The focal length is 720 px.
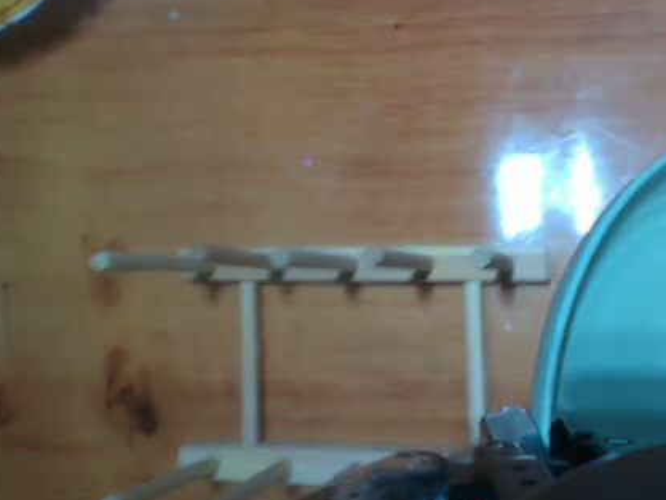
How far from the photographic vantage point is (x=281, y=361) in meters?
0.424

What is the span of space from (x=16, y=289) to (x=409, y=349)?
260mm

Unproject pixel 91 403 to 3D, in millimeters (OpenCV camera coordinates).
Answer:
(-148, 95, 465)

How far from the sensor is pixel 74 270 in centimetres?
47.3

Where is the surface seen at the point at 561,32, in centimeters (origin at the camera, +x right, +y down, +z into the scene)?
(12.2, -11.6, 37.9)

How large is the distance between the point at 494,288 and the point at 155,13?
0.875 ft

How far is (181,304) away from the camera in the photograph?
44.7cm

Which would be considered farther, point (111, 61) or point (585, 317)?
point (111, 61)

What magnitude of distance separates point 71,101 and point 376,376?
0.852 ft

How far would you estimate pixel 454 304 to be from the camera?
1.284 feet

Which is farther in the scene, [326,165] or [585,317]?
[326,165]

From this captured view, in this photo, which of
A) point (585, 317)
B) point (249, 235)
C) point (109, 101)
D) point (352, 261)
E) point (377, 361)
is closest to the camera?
point (585, 317)

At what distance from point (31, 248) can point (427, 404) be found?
27.2 cm

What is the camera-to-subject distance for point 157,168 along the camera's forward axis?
456mm

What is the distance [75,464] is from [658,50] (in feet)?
1.367

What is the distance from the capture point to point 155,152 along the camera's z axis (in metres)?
0.457

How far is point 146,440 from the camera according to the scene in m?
0.452

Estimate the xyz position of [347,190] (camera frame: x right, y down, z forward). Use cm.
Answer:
(0.8, -3.4, 41.5)

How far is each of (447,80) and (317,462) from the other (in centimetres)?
22.2

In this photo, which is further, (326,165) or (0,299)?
(0,299)

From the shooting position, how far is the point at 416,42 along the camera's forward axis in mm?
406

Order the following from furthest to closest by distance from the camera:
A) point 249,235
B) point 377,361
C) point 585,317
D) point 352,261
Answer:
1. point 249,235
2. point 377,361
3. point 352,261
4. point 585,317

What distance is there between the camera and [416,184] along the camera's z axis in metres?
0.402
